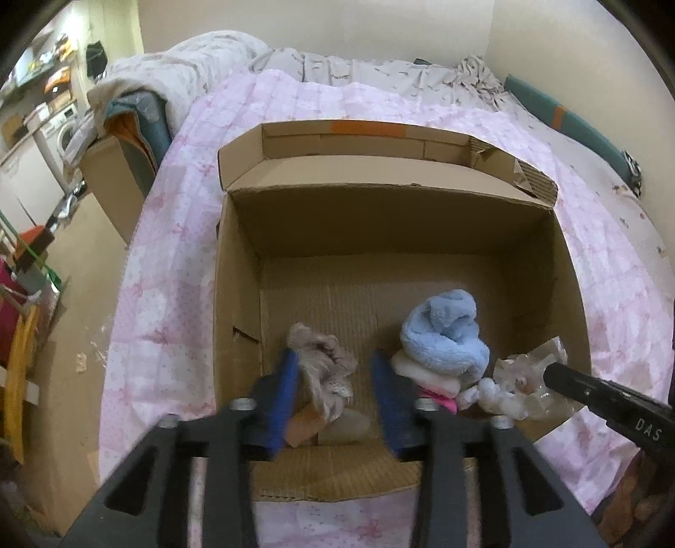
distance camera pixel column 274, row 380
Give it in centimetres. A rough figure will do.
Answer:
9 cm.
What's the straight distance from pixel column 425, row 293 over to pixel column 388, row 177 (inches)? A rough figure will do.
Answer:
5 in.
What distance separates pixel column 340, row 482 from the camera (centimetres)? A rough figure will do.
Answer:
12 cm.
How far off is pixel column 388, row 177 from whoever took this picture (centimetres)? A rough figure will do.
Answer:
18 cm.
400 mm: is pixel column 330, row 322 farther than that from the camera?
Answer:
No.
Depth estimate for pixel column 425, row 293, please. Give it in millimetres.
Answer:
248 mm.
